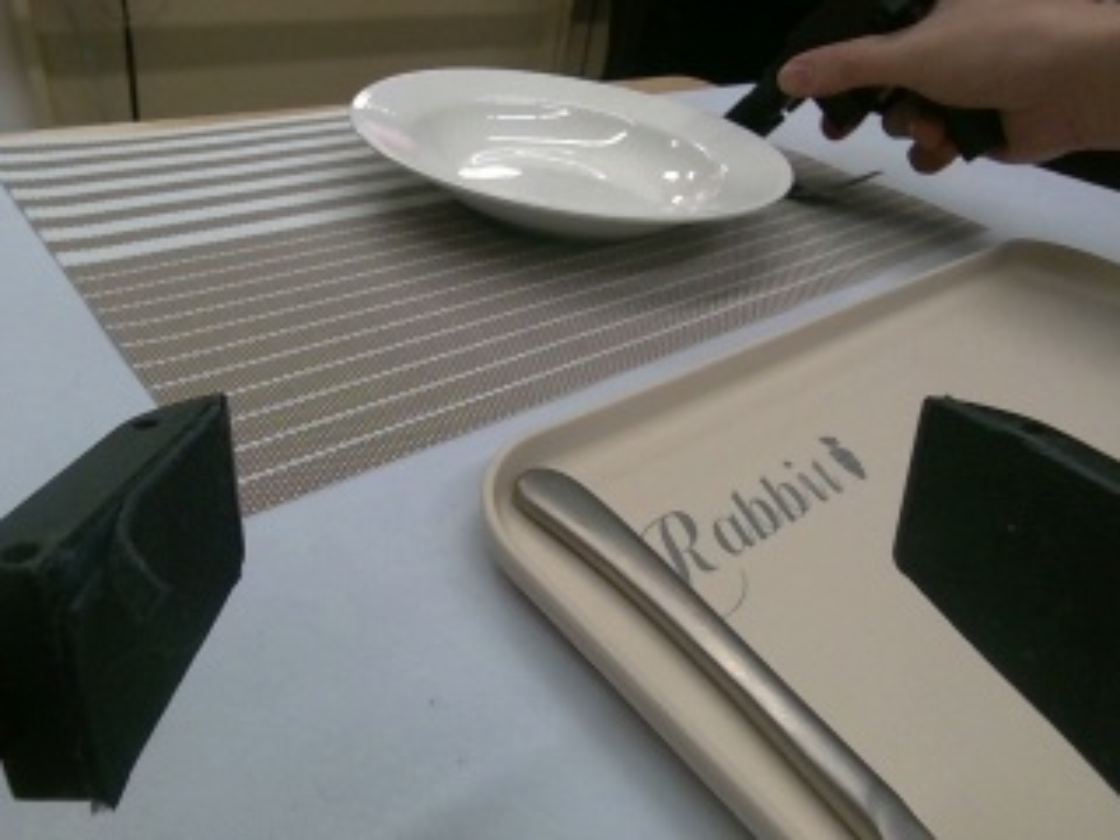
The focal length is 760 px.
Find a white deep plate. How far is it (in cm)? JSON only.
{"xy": [586, 159], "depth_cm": 42.4}
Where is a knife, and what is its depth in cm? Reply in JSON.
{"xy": [558, 502], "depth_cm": 19.7}
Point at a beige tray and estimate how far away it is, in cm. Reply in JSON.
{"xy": [1034, 330], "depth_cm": 32.9}
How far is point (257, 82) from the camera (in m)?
1.531
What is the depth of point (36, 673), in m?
0.062
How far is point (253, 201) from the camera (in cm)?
34.6
